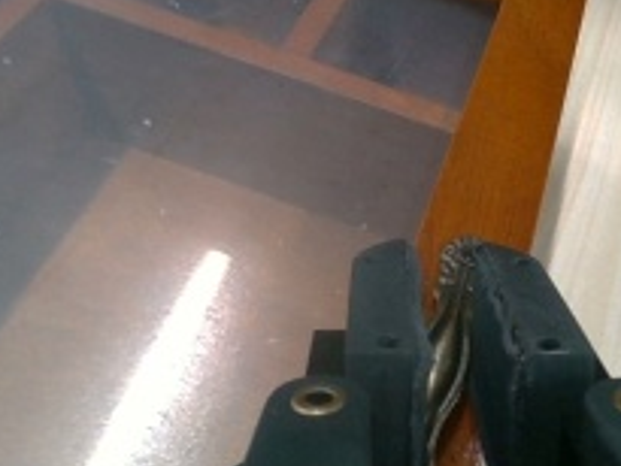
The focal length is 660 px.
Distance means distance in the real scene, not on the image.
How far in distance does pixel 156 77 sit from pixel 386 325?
12.6 cm

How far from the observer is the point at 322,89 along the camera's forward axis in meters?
0.18

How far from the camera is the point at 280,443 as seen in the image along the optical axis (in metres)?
0.07

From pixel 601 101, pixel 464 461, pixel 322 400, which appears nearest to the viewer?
pixel 322 400

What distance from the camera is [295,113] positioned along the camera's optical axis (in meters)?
0.18

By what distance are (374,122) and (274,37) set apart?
1.60 inches

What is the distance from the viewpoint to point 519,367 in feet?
0.24

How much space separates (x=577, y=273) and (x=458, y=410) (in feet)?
0.39

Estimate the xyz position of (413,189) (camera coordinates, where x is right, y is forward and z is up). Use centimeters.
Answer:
(2.7, 16.9, 1.1)

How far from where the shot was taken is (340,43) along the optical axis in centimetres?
19.4

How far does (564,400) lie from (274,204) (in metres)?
0.10

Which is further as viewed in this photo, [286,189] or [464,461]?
[286,189]

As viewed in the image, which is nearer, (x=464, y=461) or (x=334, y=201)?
(x=464, y=461)

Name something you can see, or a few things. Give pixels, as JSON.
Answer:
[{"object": "small metal clasp", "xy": [437, 361]}]

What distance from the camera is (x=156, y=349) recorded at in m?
0.13

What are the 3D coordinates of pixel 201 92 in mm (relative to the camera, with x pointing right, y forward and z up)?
(-29, 183, 38)

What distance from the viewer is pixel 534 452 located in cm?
7.5

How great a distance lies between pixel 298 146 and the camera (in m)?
0.17
